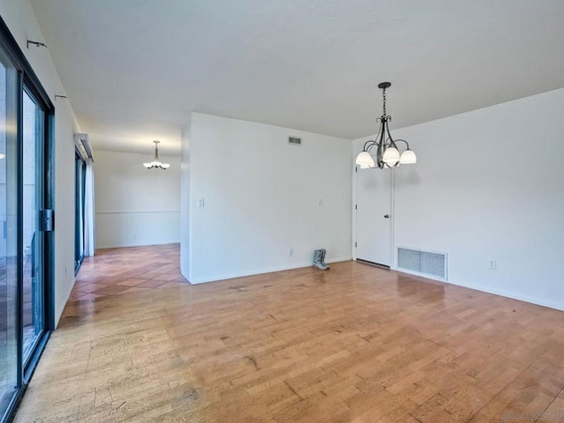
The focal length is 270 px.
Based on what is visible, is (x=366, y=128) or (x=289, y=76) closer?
(x=289, y=76)

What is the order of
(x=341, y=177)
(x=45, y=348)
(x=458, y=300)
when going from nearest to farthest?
(x=45, y=348)
(x=458, y=300)
(x=341, y=177)

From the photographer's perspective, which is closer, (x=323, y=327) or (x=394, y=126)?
(x=323, y=327)

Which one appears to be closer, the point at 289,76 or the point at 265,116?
the point at 289,76

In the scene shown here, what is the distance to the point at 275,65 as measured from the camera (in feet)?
8.65

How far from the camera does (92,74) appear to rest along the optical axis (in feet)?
9.15

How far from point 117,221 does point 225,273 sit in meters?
4.75

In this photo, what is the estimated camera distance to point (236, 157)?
4.40m

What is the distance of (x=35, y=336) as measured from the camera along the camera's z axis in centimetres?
229

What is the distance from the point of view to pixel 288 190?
5.01 meters

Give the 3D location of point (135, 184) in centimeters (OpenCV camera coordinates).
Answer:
(-423, -77, 748)

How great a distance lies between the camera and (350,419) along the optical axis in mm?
1603

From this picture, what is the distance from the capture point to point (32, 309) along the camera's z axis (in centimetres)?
226

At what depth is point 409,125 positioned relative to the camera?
187 inches

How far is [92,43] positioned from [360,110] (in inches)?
129

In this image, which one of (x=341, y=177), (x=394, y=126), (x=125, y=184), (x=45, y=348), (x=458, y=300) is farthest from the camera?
(x=125, y=184)

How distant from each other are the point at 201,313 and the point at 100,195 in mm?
5891

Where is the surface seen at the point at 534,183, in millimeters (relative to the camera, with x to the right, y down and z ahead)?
(3195, -353, 3557)

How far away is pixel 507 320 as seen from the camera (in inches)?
120

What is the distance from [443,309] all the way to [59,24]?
4668 mm

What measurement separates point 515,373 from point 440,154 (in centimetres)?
326

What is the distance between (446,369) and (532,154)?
10.1ft

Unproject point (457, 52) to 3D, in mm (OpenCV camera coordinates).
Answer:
(1558, -1426, 2468)
